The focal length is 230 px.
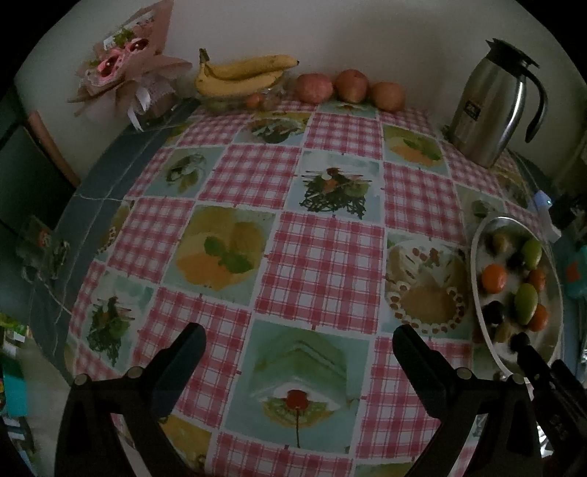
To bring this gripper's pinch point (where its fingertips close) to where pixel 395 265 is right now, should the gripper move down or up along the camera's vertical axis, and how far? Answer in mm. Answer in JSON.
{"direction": "up", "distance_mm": 27}

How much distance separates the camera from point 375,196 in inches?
10.73

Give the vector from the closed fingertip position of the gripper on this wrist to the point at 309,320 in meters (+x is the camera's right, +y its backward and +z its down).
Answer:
(0.012, -0.081, 0.025)

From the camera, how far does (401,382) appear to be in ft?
0.583

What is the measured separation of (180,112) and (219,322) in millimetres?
527

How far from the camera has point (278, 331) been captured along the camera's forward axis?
0.680 ft

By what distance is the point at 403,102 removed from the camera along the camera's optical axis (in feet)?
1.164

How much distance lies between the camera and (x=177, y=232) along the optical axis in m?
0.263

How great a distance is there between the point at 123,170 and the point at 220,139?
233 millimetres

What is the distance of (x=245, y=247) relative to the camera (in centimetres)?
24.9

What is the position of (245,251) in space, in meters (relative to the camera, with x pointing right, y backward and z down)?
(-0.058, -0.247, -0.007)

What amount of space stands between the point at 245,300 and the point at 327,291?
83 mm

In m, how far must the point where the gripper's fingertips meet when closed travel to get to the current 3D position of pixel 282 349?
0.087

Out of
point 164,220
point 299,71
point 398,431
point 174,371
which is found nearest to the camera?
point 174,371

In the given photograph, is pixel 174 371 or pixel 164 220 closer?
pixel 174 371

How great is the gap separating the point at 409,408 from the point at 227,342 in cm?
19.3

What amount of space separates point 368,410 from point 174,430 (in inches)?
7.77

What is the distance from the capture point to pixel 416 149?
31.5cm

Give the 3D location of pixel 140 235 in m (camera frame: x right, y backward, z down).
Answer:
(-0.225, -0.266, -0.033)

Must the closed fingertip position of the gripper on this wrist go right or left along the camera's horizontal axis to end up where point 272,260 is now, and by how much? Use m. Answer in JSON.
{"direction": "left", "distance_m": 0.026}

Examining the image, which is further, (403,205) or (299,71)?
(299,71)

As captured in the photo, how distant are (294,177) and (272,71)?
0.945ft

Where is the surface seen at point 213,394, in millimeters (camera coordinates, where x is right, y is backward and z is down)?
(-81, -179, 132)

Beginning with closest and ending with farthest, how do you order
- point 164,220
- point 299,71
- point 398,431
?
point 398,431, point 164,220, point 299,71

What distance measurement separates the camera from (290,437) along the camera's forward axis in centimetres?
15.8

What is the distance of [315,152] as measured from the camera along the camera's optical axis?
1.028ft

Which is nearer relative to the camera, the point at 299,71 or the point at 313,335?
the point at 313,335
